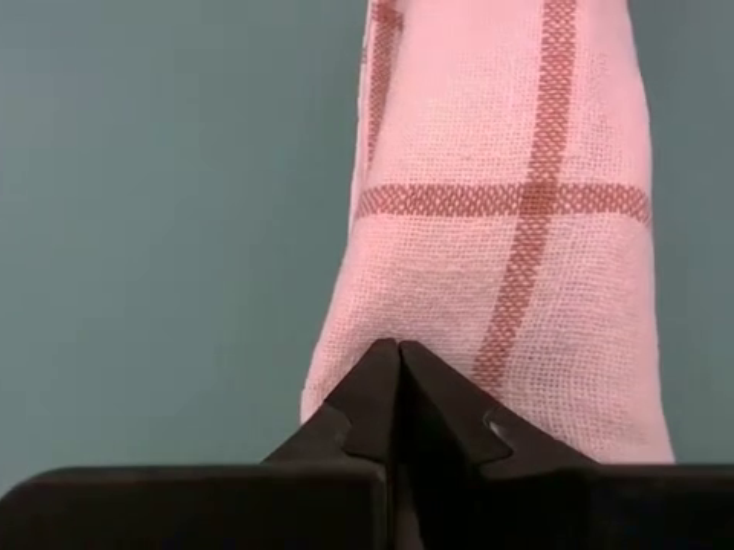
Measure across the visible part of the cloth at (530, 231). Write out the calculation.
Actual size ≈ 6.8 cm
Opposite edges: (350, 231), (650, 231)
Apparent size = 650 - 350 = 300 px
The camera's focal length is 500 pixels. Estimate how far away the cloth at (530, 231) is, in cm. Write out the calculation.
Distance from the camera = focal length * actual size / apparent size = 500 * 6.8 / 300 = 11.3 cm
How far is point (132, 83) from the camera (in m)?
0.20
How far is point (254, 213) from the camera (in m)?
0.18
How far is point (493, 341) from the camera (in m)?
0.10
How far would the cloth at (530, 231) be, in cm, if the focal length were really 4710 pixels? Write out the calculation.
Distance from the camera = focal length * actual size / apparent size = 4710 * 6.8 / 300 = 106.8 cm
